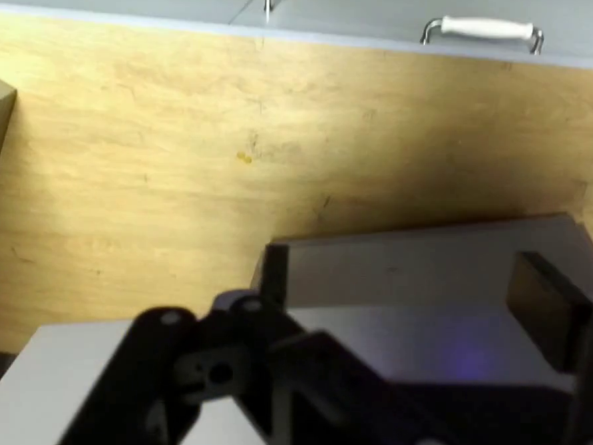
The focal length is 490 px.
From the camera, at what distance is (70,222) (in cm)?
62.2

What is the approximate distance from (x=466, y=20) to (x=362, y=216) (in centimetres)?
23.3

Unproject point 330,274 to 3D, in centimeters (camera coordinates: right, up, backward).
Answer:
(3.5, -5.4, -49.9)

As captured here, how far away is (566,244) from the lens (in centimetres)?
47.1

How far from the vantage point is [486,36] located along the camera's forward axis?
51.4 cm

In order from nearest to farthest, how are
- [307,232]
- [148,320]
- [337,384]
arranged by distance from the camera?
[337,384] < [148,320] < [307,232]

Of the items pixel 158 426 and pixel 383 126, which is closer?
pixel 158 426

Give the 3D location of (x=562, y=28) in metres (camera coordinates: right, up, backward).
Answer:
(0.320, 0.234, -0.589)

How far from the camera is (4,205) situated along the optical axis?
621 millimetres

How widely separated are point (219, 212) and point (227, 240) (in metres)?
0.04

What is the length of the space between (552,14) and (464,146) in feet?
0.96

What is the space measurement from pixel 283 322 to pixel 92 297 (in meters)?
0.66

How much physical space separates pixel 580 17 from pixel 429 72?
0.32 metres

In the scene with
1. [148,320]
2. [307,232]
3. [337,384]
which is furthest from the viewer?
[307,232]

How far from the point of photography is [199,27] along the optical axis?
0.48 meters

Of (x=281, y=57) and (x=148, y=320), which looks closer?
(x=148, y=320)

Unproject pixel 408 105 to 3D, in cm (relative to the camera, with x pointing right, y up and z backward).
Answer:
(11.1, 11.5, -48.3)

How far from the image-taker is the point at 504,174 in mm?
510

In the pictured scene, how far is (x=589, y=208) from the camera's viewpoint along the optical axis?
0.52 metres

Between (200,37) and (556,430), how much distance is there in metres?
0.47

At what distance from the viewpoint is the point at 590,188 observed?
507mm

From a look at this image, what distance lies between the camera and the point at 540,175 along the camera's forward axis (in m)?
0.51
